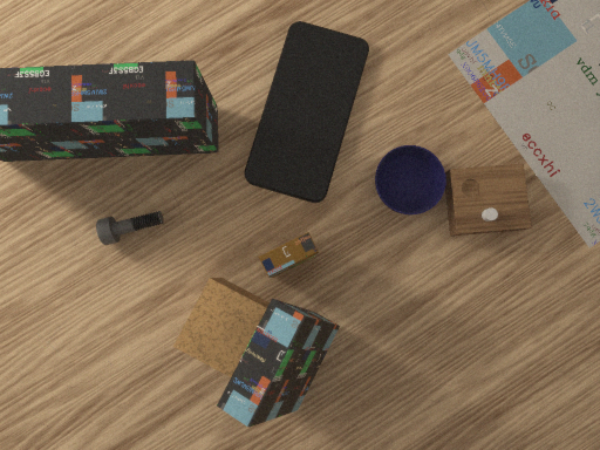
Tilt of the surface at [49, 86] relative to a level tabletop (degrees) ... 0
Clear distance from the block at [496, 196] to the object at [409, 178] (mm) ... 5
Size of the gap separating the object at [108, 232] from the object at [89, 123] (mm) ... 51
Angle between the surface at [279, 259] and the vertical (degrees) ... 90
